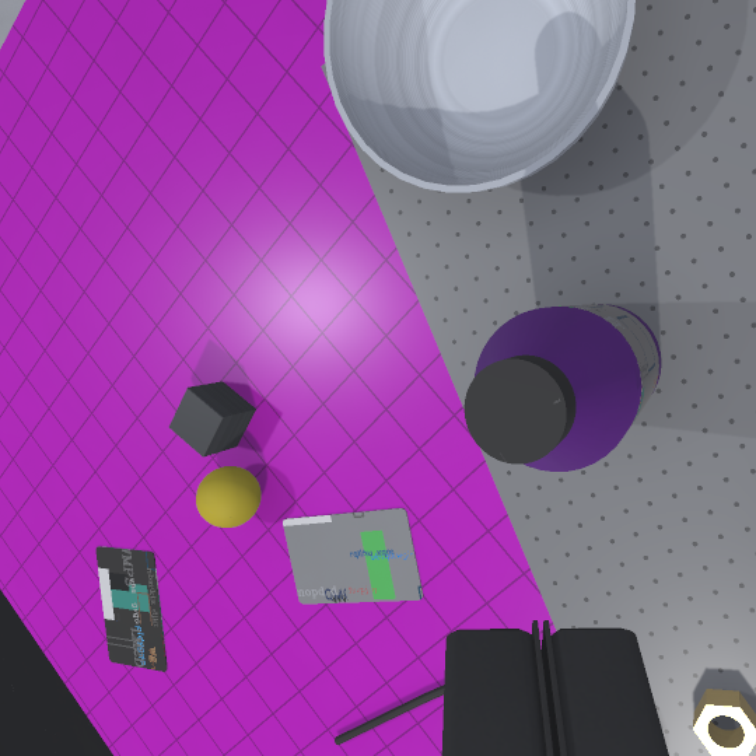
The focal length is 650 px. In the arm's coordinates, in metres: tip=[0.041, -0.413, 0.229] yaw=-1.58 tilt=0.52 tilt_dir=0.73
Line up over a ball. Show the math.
Ball: pixel (228, 497)
Where the gripper would land: (662, 403)
Offset right in the picture ≈ -0.234 m
Offset up in the picture ≈ -0.063 m
Picture right, in the arm's axes = (cos(yaw), sin(yaw)) = (cos(-1.58), sin(-1.58)) = (-0.009, -1.000)
Picture up, in the arm's axes = (-sin(yaw), cos(yaw)) = (1.000, -0.009)
Move = offset right × picture right + offset up × picture up = -0.234 × (-0.009, -1.000) + (-0.063) × (1.000, -0.009) = (-0.061, 0.235) m
Target = tip + move = (0.041, -0.413) + (-0.061, 0.235) = (-0.020, -0.178) m
Distance to move = √((-0.061)² + 0.235²) = 0.243 m
Lined up before the move (within 0.02 m)? 0.243 ≥ 0.02, so no
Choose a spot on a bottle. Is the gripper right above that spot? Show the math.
Bottle: pixel (564, 388)
Where the gripper would land: (662, 403)
Offset right in the picture ≈ -0.017 m
Offset up in the picture ≈ 0.025 m
Picture right, in the arm's axes = (cos(yaw), sin(yaw)) = (cos(-1.58), sin(-1.58)) = (-0.009, -1.000)
Picture up, in the arm's axes = (-sin(yaw), cos(yaw)) = (1.000, -0.009)
Move = offset right × picture right + offset up × picture up = -0.017 × (-0.009, -1.000) + 0.025 × (1.000, -0.009) = (0.025, 0.017) m
Target = tip + move = (0.041, -0.413) + (0.025, 0.017) = (0.066, -0.396) m
Distance to move = √(0.025² + 0.017²) = 0.030 m
Lined up (within 0.02 m)? 0.030 ≥ 0.02, so no
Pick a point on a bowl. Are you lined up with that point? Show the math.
Bowl: pixel (472, 83)
Where the gripper would land: (662, 403)
Offset right in the picture ≈ -0.095 m
Offset up in the picture ≈ 0.155 m
Picture right, in the arm's axes = (cos(yaw), sin(yaw)) = (cos(-1.58), sin(-1.58)) = (-0.009, -1.000)
Picture up, in the arm's axes = (-sin(yaw), cos(yaw)) = (1.000, -0.009)
Move = offset right × picture right + offset up × picture up = -0.095 × (-0.009, -1.000) + 0.155 × (1.000, -0.009) = (0.156, 0.094) m
Target = tip + move = (0.041, -0.413) + (0.156, 0.094) = (0.197, -0.319) m
Distance to move = √(0.156² + 0.094²) = 0.182 m
Lined up (within 0.02 m)? 0.182 ≥ 0.02, so no
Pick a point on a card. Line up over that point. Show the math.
Card: pixel (353, 557)
Where the gripper would land: (662, 403)
Offset right in the picture ≈ -0.172 m
Offset up in the picture ≈ -0.103 m
Picture right, in the arm's axes = (cos(yaw), sin(yaw)) = (cos(-1.58), sin(-1.58)) = (-0.009, -1.000)
Picture up, in the arm's axes = (-sin(yaw), cos(yaw)) = (1.000, -0.009)
Move = offset right × picture right + offset up × picture up = -0.172 × (-0.009, -1.000) + (-0.103) × (1.000, -0.009) = (-0.101, 0.173) m
Target = tip + move = (0.041, -0.413) + (-0.101, 0.173) = (-0.060, -0.240) m
Distance to move = √((-0.101)² + 0.173²) = 0.200 m
Lined up before the move (within 0.02 m)? 0.200 ≥ 0.02, so no
